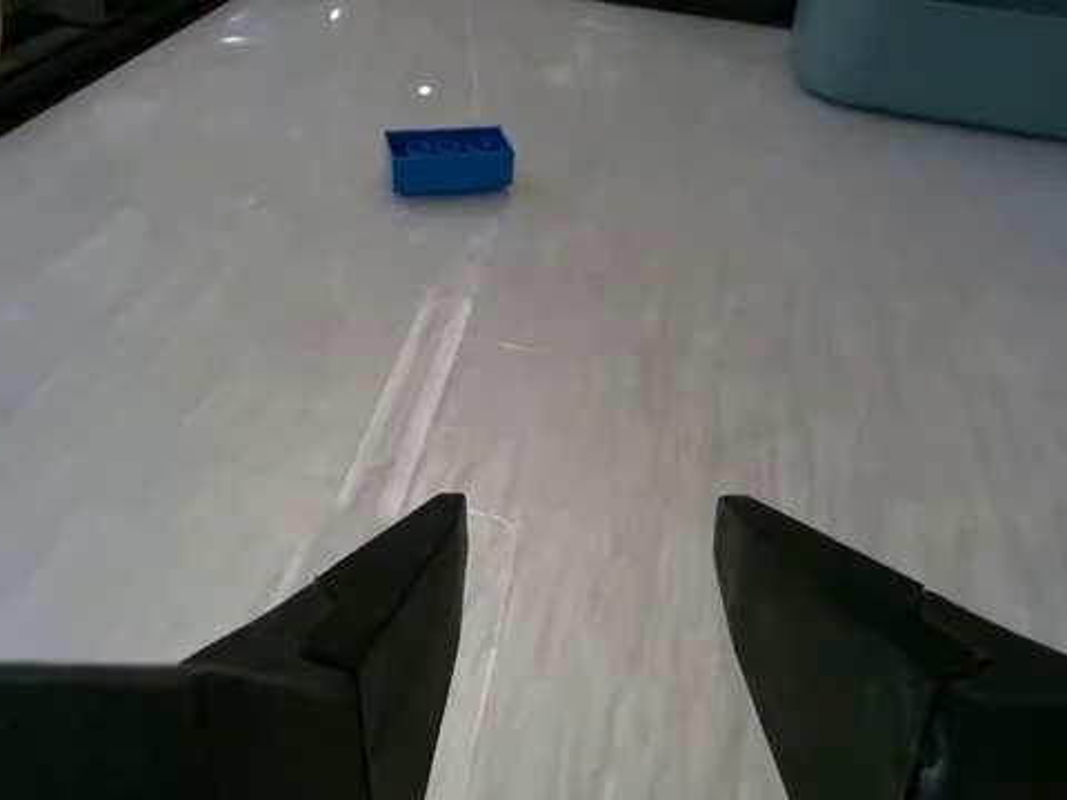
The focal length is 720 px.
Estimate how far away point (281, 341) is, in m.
0.296
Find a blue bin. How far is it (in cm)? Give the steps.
Pixel: (445, 158)
Edges: (391, 163), (513, 157)
Apparent size = sqrt((513 - 391)^2 + (163 - 157)^2) = 122 px
Real size: about 6.4 cm
Depth = focal length * real size / apparent size = 720 * 6.4 / 122 = 37.8 cm
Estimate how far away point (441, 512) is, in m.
0.099
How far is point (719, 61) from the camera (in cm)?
55.5
